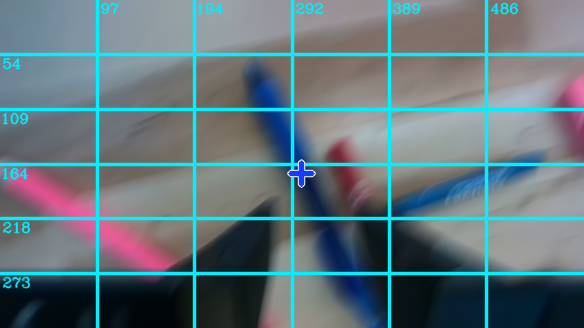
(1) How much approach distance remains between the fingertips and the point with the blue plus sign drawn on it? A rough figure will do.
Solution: ~1 inch
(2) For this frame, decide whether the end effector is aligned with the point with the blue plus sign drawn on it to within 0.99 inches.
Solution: yes
